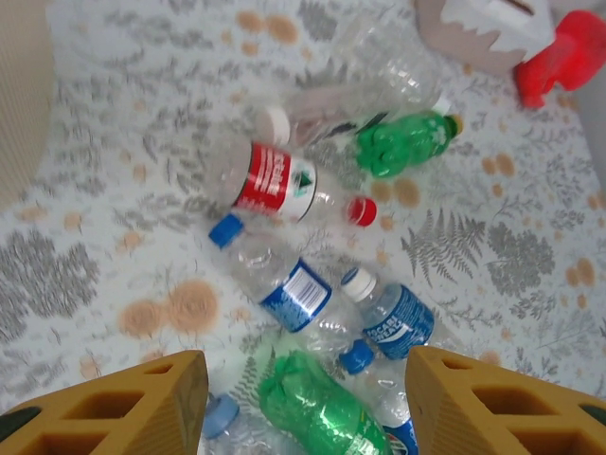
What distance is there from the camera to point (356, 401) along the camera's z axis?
1.043ft

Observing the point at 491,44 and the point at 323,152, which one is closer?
the point at 323,152

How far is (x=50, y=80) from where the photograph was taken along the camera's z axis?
31.4cm

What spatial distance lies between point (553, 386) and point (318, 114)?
33.2 centimetres

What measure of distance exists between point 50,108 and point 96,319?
7.26 inches

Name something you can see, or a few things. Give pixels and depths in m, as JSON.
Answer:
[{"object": "red-labelled bottle", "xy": [275, 182], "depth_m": 0.319}]

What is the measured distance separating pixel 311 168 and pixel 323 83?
0.551ft

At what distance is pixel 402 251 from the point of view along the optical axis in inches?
17.40

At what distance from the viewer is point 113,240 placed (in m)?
0.31

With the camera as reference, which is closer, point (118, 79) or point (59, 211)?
point (59, 211)

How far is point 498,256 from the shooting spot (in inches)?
20.16

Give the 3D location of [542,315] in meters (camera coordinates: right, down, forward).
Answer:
(0.342, 0.123, 0.520)

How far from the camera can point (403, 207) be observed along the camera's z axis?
460mm

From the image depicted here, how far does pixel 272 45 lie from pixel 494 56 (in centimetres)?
35.9

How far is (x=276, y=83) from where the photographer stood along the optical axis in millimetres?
426

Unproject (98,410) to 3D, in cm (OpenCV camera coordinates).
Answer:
(-3.9, 3.6, 7.2)

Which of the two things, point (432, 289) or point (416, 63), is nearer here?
point (432, 289)

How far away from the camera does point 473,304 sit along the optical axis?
469 mm
